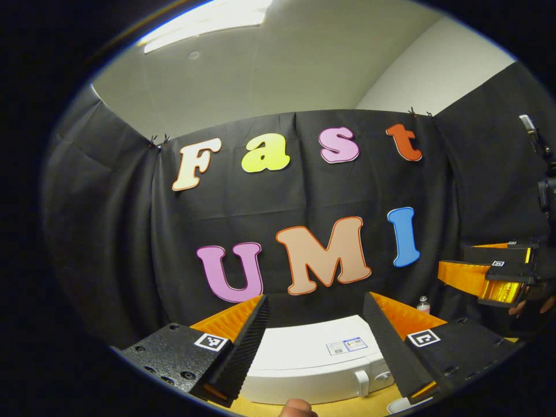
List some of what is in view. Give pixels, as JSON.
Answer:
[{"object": "white boxy microwave oven", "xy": [314, 365]}]

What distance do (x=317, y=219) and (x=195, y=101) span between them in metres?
1.916

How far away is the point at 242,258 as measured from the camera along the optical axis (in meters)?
0.724

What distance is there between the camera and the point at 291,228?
74.0 centimetres

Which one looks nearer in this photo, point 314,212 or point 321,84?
point 314,212

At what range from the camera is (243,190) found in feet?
2.677

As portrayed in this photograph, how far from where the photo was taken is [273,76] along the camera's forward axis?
1.509m

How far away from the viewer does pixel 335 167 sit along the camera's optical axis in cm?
80.9

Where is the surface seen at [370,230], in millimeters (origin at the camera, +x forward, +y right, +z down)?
(697, 385, 107)

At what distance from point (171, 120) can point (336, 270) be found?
204.2 cm

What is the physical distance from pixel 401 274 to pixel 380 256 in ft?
0.491

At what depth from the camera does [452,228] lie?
2.032ft

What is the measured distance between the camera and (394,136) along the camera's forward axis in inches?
32.32

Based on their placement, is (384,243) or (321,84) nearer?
(384,243)

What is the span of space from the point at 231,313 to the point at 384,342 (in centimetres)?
9.9

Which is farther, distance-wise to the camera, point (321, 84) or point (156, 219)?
point (321, 84)

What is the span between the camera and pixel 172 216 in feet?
2.652

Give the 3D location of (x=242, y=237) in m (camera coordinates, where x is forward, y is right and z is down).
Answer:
(0.754, -0.148, 0.133)
